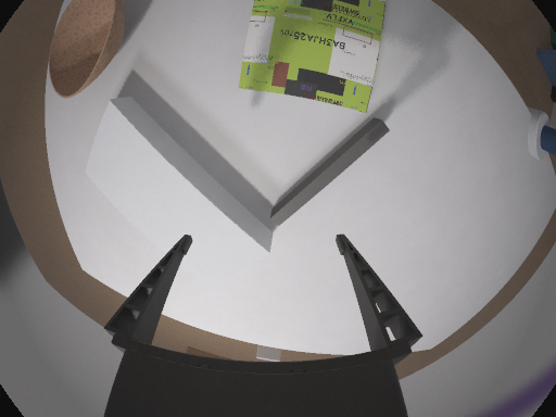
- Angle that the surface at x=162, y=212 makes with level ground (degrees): 0
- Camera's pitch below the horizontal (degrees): 60
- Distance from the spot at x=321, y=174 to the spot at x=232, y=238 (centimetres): 11.6
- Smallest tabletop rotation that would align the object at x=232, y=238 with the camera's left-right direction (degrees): 47
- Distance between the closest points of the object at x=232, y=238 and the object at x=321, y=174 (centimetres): 2.3
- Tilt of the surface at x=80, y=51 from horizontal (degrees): 48
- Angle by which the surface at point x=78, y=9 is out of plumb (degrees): 29
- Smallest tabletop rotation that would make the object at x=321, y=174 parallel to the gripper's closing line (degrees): 46
